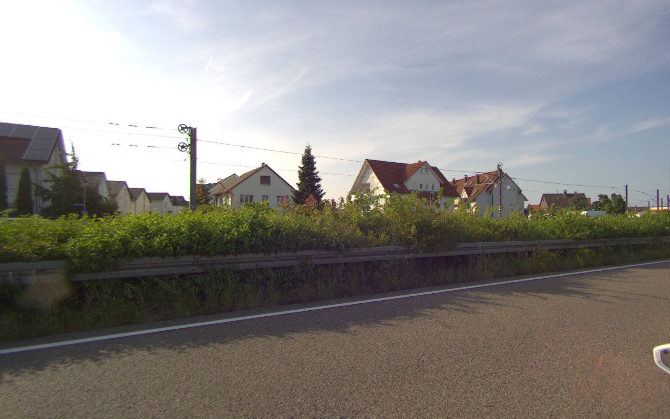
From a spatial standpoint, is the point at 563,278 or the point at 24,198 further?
the point at 24,198

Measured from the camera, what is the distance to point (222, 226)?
594 centimetres

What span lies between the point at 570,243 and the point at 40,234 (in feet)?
45.4

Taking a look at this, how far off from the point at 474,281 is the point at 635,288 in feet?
10.3

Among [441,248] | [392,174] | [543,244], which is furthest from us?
[392,174]

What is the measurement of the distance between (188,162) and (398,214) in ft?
55.4

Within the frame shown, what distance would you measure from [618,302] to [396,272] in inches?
154

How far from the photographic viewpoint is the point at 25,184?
2700cm

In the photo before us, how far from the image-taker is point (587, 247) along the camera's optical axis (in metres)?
12.1

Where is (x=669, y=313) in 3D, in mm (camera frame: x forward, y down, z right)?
(5329, 1506, 5142)

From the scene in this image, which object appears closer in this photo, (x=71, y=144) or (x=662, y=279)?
(x=662, y=279)

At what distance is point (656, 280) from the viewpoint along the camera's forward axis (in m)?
8.00

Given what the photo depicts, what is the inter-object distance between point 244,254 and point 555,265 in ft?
28.8

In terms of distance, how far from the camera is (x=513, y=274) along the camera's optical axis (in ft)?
27.8

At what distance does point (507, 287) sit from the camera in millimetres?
6994

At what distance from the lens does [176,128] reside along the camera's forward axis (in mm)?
20827

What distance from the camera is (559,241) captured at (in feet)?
36.9

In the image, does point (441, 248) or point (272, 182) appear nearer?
point (441, 248)

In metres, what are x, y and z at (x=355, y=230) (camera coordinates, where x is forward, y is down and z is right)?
(7.79, 0.40, 0.40)

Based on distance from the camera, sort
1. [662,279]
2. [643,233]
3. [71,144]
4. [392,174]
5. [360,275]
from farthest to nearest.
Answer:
[392,174] > [71,144] > [643,233] > [662,279] > [360,275]

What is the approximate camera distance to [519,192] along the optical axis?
6769 centimetres

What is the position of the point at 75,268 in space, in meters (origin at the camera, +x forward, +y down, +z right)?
(4.78, 0.75, -3.64)

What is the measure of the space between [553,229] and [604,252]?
175 cm
